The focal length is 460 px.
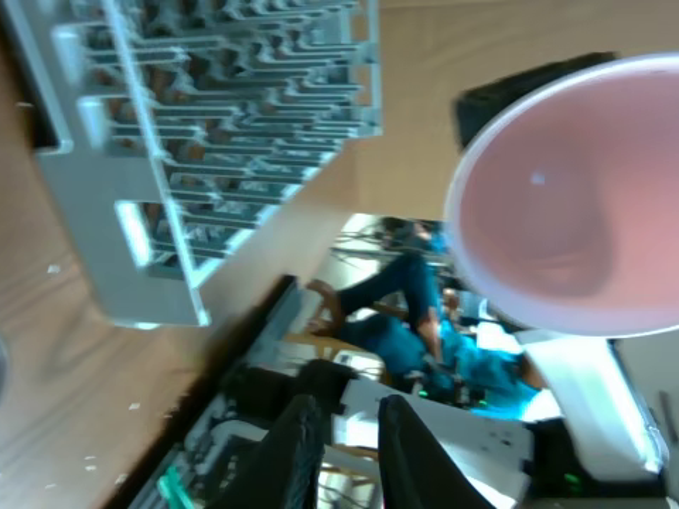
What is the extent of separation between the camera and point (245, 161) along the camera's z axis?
1.647 ft

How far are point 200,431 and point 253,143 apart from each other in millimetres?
329

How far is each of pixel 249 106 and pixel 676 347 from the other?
3.978m

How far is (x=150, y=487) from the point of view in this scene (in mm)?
457

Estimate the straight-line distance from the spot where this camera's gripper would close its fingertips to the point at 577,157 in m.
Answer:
0.150

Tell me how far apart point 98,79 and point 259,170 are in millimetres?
281

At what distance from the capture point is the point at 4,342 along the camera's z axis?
31.5 cm

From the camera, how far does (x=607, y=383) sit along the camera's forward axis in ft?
1.091

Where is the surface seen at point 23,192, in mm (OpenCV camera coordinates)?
(-217, -42, 315)

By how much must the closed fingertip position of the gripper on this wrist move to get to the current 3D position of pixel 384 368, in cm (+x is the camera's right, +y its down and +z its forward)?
(18.6, 44.3, 182.8)

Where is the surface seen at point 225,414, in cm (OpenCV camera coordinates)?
(-13.5, 19.1, 54.6)

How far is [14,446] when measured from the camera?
331 millimetres

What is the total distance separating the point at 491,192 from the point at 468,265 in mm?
30

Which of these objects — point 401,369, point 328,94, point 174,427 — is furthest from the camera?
point 401,369

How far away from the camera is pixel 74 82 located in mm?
278

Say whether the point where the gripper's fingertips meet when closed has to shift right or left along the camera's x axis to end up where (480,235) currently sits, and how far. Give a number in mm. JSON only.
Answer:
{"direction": "right", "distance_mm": 57}

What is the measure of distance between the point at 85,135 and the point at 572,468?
1.539ft

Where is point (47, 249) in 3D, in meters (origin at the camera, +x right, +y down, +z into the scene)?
(-0.214, -0.004, 0.337)

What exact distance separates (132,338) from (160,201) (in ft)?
0.597

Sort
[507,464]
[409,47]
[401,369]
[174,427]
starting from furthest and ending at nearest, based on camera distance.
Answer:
[401,369] → [409,47] → [174,427] → [507,464]

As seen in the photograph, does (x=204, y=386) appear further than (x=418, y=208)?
No

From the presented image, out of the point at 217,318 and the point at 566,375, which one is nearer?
the point at 566,375

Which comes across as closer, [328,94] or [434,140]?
[328,94]

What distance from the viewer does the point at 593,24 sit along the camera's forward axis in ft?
2.240

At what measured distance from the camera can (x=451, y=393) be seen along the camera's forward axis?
1.864 m

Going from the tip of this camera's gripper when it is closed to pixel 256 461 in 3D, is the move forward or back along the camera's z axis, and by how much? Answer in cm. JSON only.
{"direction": "back", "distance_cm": 3.0}

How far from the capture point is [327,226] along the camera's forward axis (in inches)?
33.52
